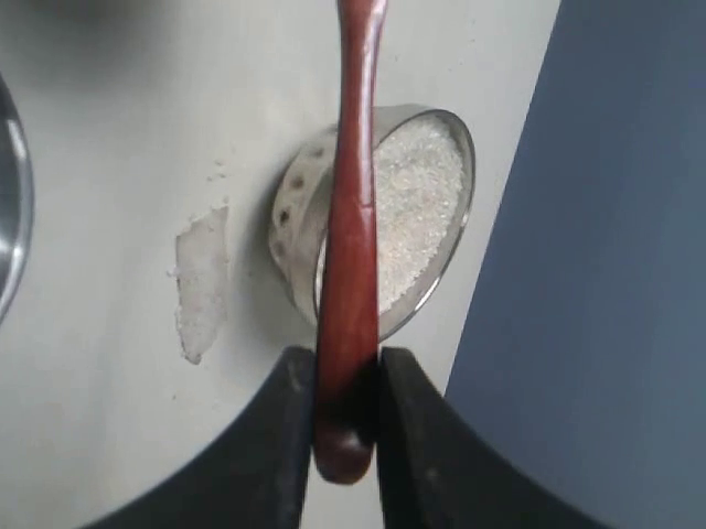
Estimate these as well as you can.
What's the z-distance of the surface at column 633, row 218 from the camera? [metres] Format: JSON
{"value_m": 0.535}
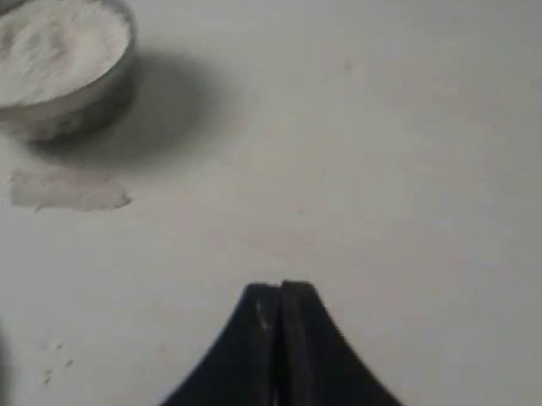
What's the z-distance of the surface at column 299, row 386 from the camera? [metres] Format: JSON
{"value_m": 0.082}
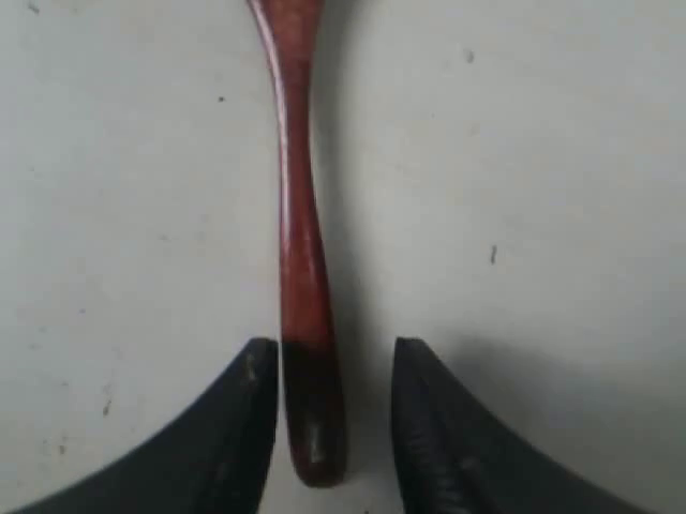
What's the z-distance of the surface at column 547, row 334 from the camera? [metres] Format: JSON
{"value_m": 0.148}
